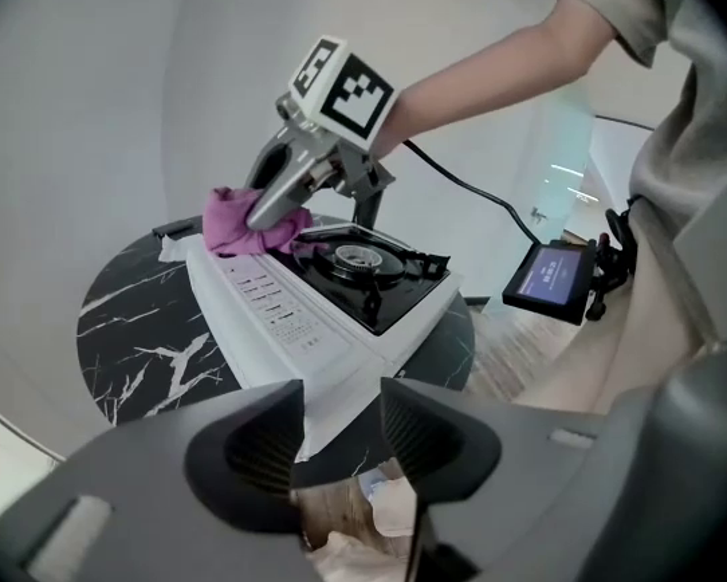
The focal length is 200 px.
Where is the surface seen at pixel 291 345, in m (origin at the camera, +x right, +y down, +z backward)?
(-0.049, 0.038, -0.132)

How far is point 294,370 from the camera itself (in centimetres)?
11.7

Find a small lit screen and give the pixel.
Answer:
(553,282)

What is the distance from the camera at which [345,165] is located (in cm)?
16.1

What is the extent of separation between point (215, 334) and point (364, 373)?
0.552 feet

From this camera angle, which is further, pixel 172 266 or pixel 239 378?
pixel 172 266

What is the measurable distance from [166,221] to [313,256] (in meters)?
1.075

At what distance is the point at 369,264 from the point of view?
0.893 feet

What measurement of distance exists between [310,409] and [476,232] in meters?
1.642

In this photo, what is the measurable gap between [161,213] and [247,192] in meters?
1.015

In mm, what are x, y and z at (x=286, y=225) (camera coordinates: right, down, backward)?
(-90, -77, -219)

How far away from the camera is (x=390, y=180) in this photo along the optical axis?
234mm

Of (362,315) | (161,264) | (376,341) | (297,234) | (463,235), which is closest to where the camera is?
(376,341)

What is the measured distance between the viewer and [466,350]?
0.301 meters

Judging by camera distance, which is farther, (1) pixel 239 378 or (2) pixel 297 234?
(2) pixel 297 234

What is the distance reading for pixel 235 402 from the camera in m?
0.073

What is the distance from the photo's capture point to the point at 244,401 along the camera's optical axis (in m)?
0.076

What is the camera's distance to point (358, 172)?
0.575ft
